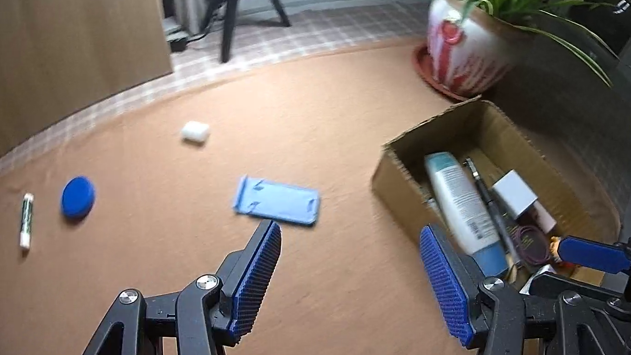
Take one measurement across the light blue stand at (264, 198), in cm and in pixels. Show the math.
Actual size ≈ 8.2 cm
Edge pixels: (235, 193), (319, 209)
Size in pixels = sqrt((319 - 235)^2 + (209 - 193)^2) = 86 px
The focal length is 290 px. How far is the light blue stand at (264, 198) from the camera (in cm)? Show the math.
Depth = focal length * actual size / size in pixels = 290 * 8.2 / 86 = 27.7 cm
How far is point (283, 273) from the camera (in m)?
0.226
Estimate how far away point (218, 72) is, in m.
0.364
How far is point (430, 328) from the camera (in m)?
0.213
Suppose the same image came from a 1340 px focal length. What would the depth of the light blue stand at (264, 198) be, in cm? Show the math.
Depth = focal length * actual size / size in pixels = 1340 * 8.2 / 86 = 127.8 cm
